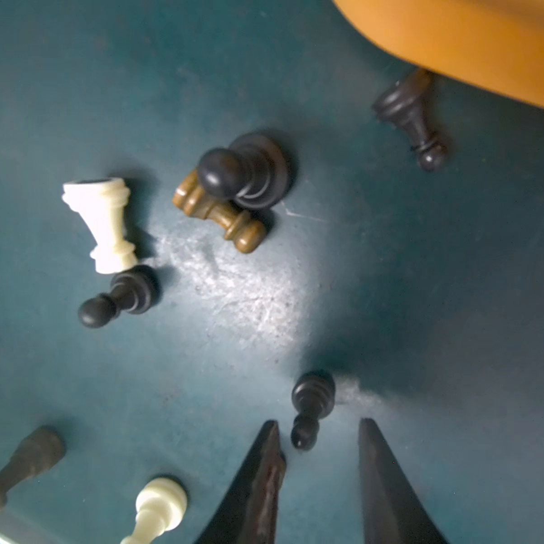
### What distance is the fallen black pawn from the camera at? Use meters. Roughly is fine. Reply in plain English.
The depth is 0.11 m.

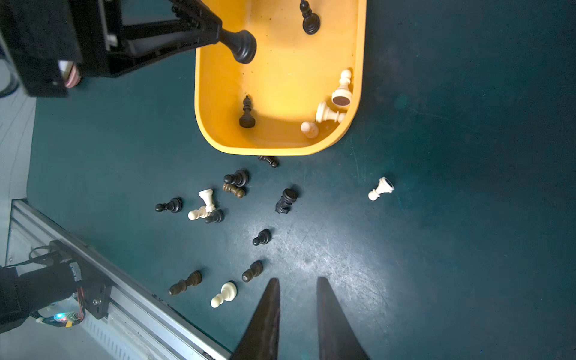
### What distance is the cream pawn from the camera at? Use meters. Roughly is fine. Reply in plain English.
The depth is 0.20 m.

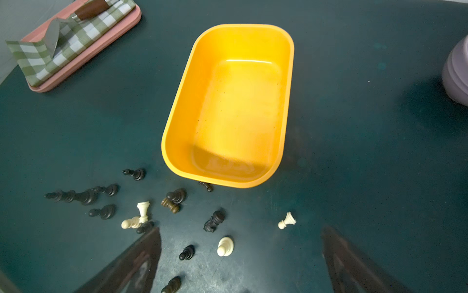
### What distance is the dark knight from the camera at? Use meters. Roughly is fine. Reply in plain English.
The depth is 0.24 m.

